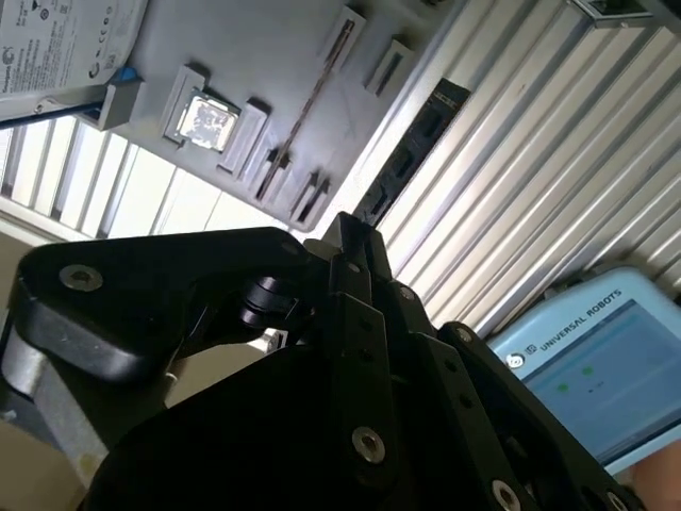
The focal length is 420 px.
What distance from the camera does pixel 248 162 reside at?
31.5 centimetres

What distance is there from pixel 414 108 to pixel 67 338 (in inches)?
11.19

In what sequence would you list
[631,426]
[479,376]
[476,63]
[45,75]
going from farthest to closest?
[631,426], [476,63], [45,75], [479,376]

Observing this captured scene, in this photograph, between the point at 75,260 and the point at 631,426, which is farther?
the point at 631,426

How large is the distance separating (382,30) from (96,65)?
0.178 meters

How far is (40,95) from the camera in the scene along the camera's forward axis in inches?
8.51

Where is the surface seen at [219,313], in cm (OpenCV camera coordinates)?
(-2.9, 1.4, 10.0)

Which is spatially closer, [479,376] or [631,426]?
[479,376]

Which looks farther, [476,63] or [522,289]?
[522,289]

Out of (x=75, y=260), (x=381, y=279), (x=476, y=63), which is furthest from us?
(x=476, y=63)

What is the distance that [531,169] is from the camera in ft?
1.061

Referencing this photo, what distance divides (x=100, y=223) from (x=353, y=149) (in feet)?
0.733

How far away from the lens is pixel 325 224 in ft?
1.136

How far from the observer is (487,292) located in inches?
14.82

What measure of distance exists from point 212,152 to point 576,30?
0.266 meters

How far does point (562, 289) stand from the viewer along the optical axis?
36.0 cm

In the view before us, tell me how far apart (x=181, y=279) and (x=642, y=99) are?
0.348m

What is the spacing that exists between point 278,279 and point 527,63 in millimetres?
273

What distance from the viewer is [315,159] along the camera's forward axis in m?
0.315

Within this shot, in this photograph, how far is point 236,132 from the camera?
302 mm

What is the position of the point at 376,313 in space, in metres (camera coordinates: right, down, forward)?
(0.008, 0.014, 0.098)

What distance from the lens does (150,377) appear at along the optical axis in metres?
0.069

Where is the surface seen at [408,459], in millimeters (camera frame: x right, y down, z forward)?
(11, 34, 70)
